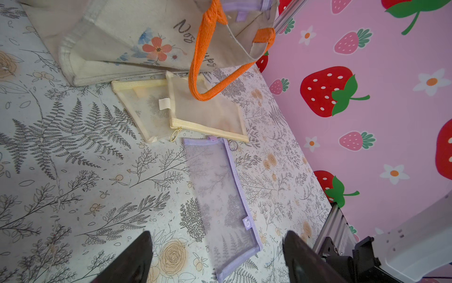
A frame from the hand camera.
To face the cream bag at pixel x=107, y=40 head-on, the hand should translate 14.9 cm left and 11.1 cm up.
The cream pouch at pixel x=214, y=117 sits 31.9 cm from the gripper's fingertips.
The lilac pouch at pixel x=234, y=243 sits 22.2 cm from the gripper's fingertips.
To line the gripper up with the floral-printed table cover at pixel x=93, y=187, it needs to move 16.1 cm left.
The distance from the camera to the cream bag at pixel x=107, y=40 is 20.7 cm.
Moving straight along its axis, the tool tip reaches the level of the floral-printed table cover at pixel x=93, y=187 after 9.5 cm.
